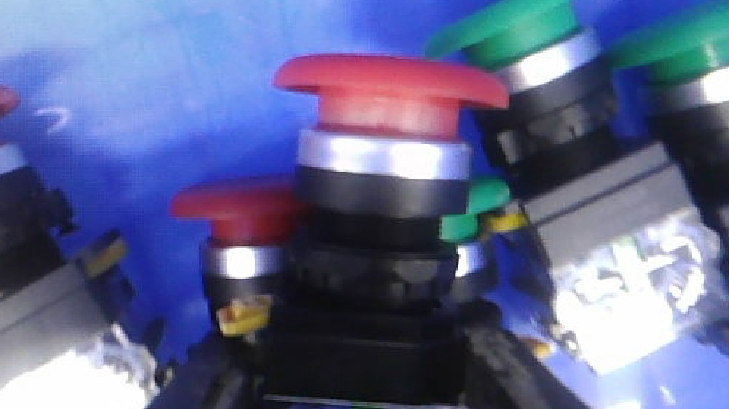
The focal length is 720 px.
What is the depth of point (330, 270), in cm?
11.2
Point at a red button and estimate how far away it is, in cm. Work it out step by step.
Location: (386, 96)
Edges: (291, 90), (507, 102)
Apparent span = sqrt((507 - 291)**2 + (102 - 90)**2) = 216 px
Actual span ~ 3.5 cm
Depth = focal length * actual span / apparent span = 720 * 3.5 / 216 = 11.7 cm
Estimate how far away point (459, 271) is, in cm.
14.0
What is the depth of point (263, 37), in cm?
16.0
